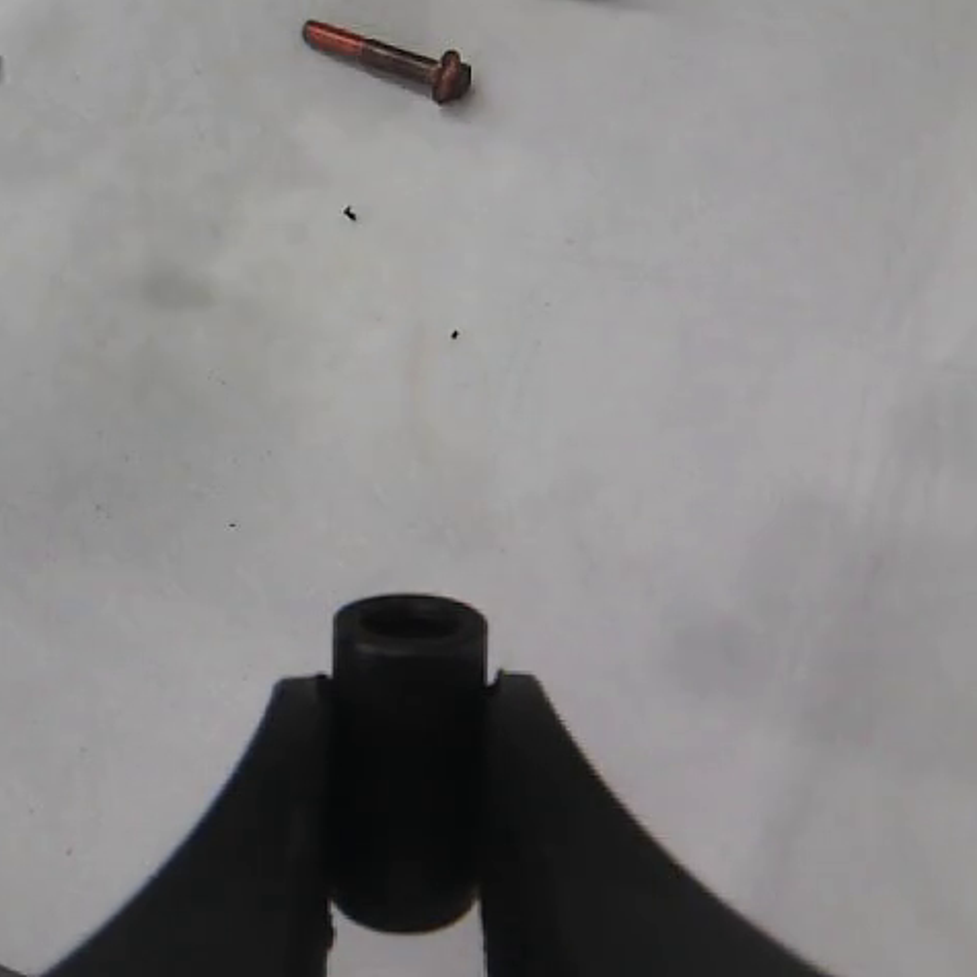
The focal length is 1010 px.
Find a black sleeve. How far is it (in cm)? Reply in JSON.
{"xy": [408, 780], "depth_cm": 10.5}
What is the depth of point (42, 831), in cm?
35.0
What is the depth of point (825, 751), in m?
0.328
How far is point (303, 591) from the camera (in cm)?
36.3
